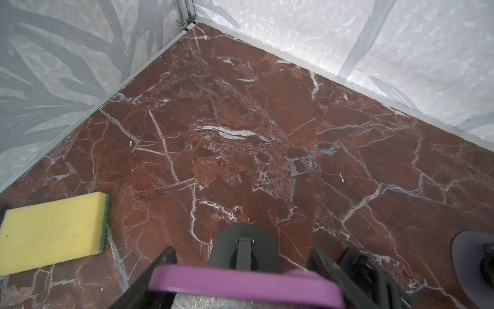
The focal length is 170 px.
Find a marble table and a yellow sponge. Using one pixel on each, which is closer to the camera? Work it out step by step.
Marble table: at (240, 120), depth ≈ 29.0 cm
Yellow sponge: at (53, 232), depth ≈ 20.8 cm
Comparison: 20.8 < 29.0
Closer: yellow sponge
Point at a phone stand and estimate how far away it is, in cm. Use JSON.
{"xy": [242, 247], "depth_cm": 19.7}
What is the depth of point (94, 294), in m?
0.201
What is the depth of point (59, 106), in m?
0.327
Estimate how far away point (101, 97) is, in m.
0.378
